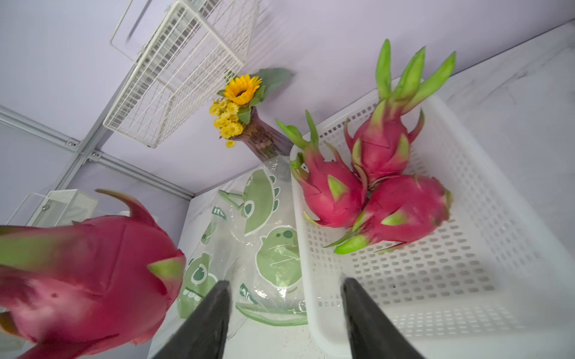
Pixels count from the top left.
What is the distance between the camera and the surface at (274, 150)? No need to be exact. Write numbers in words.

four hundred seventy-five millimetres

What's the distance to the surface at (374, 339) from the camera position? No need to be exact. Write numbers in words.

sixty-four millimetres

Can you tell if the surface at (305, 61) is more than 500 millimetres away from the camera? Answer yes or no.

no

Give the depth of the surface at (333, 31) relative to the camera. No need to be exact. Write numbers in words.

three hundred sixty-seven millimetres

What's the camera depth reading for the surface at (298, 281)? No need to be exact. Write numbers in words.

three hundred sixty millimetres

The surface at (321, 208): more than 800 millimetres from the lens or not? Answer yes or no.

no

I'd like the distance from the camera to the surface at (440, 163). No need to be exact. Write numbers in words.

three hundred fourteen millimetres

